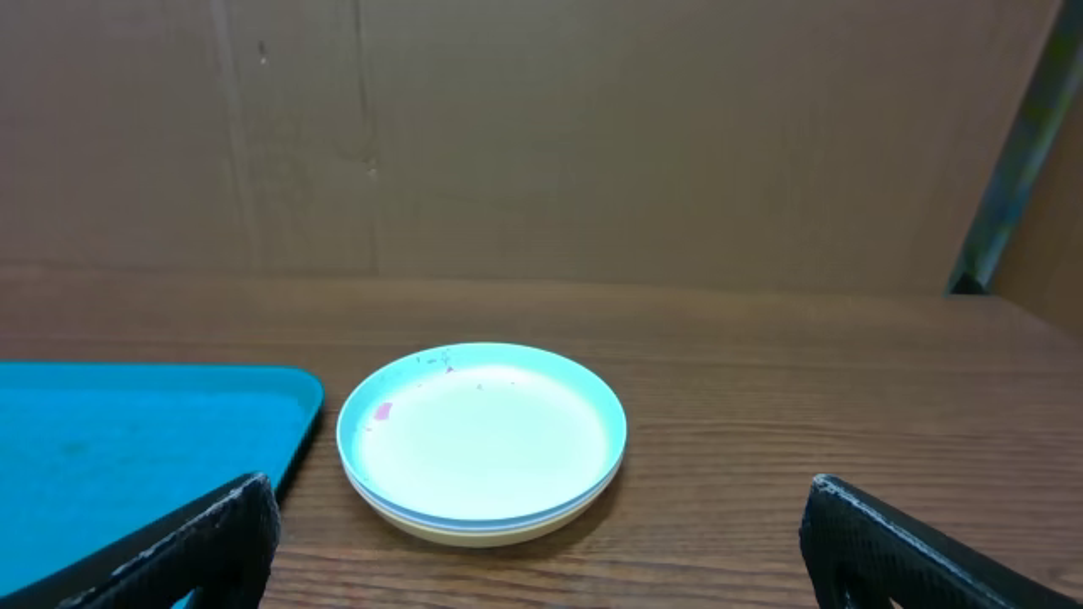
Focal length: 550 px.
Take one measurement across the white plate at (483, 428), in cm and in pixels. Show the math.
Physical size ≈ 18.1 cm
Edges: (337, 436), (625, 436)
Apparent size = 625 - 337 = 288 px
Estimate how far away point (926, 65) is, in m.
0.546
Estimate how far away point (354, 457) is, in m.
0.340
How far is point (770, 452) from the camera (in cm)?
38.4
